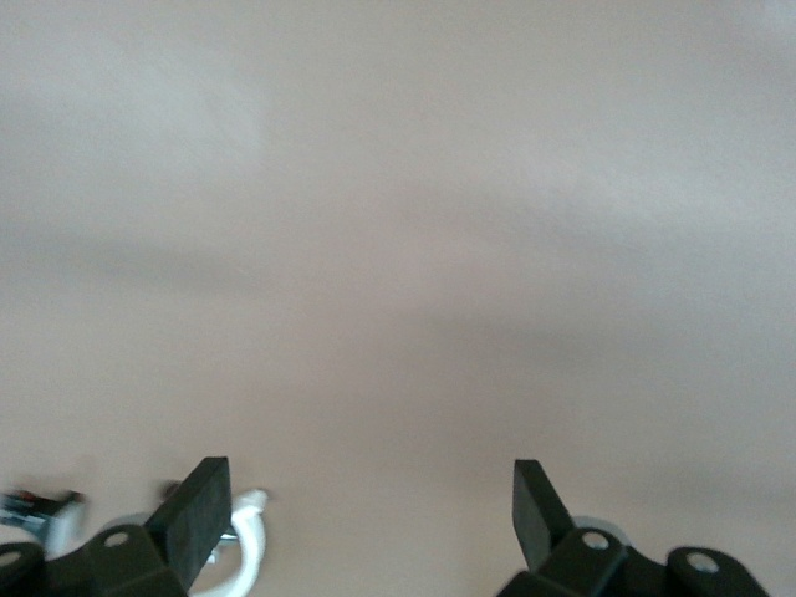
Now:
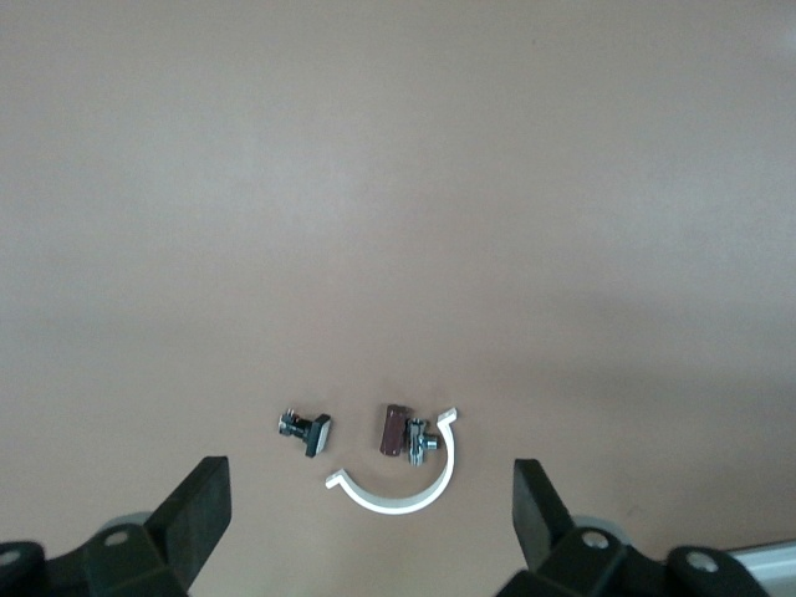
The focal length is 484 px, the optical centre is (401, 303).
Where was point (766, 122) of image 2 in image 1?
[722, 135]
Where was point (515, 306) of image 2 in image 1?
[353, 361]
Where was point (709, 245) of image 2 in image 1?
[623, 298]
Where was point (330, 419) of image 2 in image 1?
[81, 499]
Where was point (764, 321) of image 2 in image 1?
[673, 397]
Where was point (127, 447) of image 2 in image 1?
out of view
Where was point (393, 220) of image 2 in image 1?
[169, 222]
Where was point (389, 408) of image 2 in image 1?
[167, 490]
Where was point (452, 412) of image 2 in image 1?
[261, 496]
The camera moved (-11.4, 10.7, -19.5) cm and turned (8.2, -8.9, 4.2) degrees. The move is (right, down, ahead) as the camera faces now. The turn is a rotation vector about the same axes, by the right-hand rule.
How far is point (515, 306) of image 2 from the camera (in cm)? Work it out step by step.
In image 1: (353, 361)
Lens distortion: small
Corrected for the turn = (353, 361) rotated by (-8.2, 8.9, -4.2) degrees = (435, 434)
Disparity in y = 434 - 306 = 128 px
Pixels from centre = 434 - 303 = 131 px
Depth = (focal length * move down - pixels from centre * move ahead) / disparity = (484 * 10.7 - 131 * (-19.5)) / 128 = (5178.8 - (-2554.5)) / 128 = 7733.3 / 128 = 60.4 cm
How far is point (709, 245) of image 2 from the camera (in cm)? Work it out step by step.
In image 1: (623, 298)
Lens distortion: small
Corrected for the turn = (623, 298) rotated by (-8.2, 8.9, -4.2) degrees = (725, 350)
Disparity in y = 350 - 245 = 105 px
Pixels from centre = 350 - 303 = 47 px
Depth = (focal length * move down - pixels from centre * move ahead) / disparity = (484 * 10.7 - 47 * (-19.5)) / 105 = (5178.8 - (-916.5)) / 105 = 6095.3 / 105 = 58.1 cm
